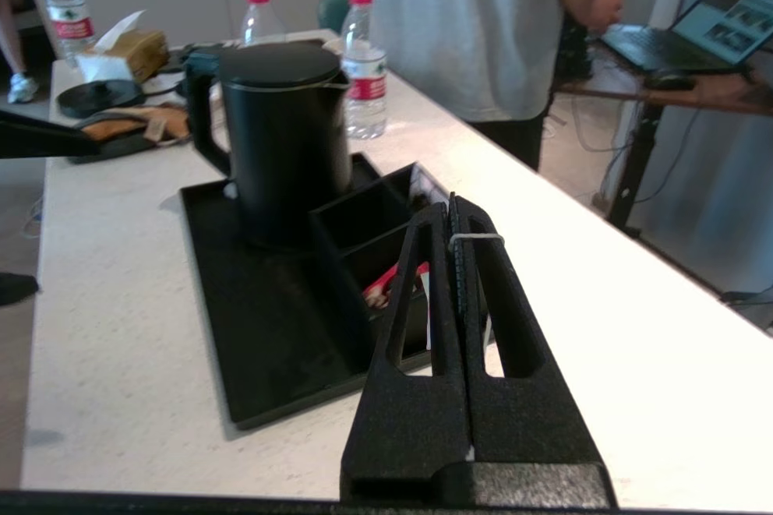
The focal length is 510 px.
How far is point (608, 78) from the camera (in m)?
1.183
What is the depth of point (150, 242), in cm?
57.0
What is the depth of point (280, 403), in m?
0.401
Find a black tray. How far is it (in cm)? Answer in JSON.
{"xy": [293, 350], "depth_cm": 44.7}
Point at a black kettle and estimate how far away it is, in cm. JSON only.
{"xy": [283, 79], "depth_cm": 46.2}
